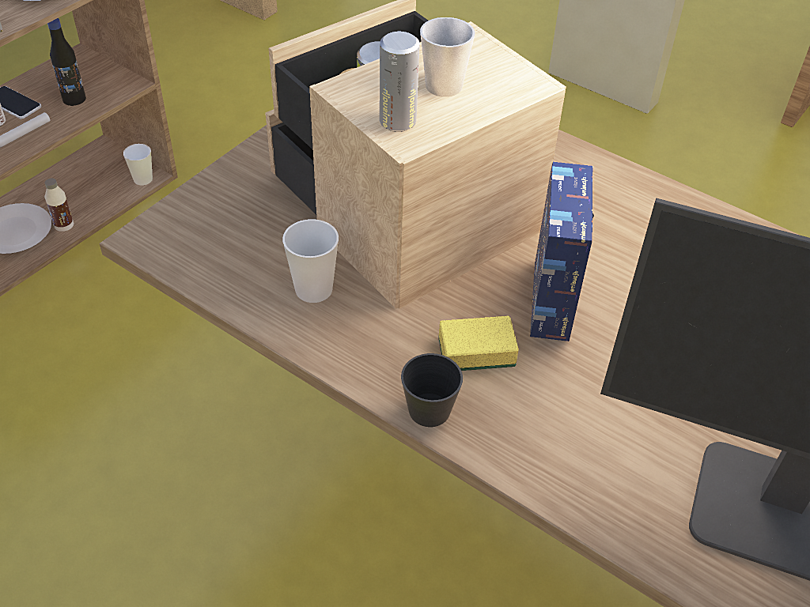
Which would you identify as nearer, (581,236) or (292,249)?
(581,236)

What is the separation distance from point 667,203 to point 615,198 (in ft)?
2.40

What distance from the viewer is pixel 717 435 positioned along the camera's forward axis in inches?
54.84

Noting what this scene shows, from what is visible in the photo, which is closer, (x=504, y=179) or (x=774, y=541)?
(x=774, y=541)

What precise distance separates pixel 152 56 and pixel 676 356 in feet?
6.06

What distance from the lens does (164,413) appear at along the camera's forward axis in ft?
7.49

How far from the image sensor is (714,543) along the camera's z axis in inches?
49.74

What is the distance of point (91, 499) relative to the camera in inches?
83.51

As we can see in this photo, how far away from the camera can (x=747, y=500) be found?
1.31 metres

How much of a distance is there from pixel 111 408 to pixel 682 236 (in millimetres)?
1624

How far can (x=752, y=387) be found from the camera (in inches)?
45.46

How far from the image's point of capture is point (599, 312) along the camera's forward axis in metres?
1.55

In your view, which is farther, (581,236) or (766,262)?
(581,236)

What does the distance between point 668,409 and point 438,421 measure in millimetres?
324

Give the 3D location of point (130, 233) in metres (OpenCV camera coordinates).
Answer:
(-0.465, -0.119, 1.646)

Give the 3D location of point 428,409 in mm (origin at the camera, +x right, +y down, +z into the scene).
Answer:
(32, 147, 1345)

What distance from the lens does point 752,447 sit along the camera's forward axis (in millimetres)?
1380
